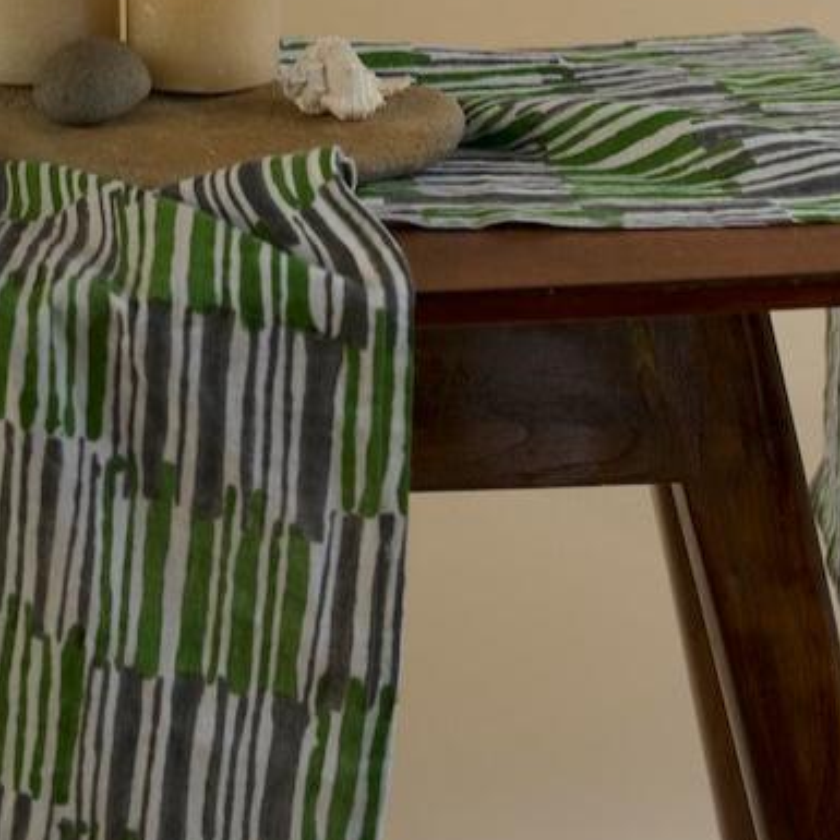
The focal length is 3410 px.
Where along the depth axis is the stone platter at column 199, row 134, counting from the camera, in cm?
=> Around 151.2 cm.
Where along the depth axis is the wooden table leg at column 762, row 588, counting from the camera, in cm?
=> Around 156.7 cm.
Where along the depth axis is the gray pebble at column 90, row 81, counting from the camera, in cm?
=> Around 151.8 cm.
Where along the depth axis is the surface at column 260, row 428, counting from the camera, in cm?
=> Around 135.0 cm.
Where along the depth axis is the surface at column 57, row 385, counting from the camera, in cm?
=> Around 134.9 cm.
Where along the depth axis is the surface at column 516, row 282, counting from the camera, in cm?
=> Around 135.7 cm.
